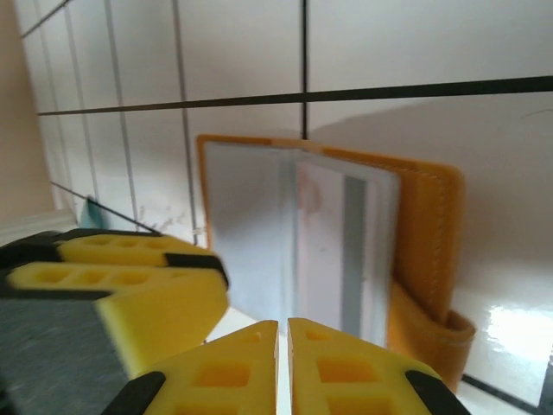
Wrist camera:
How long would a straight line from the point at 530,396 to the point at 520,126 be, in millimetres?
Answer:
85 millimetres
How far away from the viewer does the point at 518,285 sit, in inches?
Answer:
4.1 inches
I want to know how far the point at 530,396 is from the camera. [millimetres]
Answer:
109 millimetres
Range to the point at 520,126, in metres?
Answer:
0.096 metres
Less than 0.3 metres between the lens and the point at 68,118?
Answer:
no
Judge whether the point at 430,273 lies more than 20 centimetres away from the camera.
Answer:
no
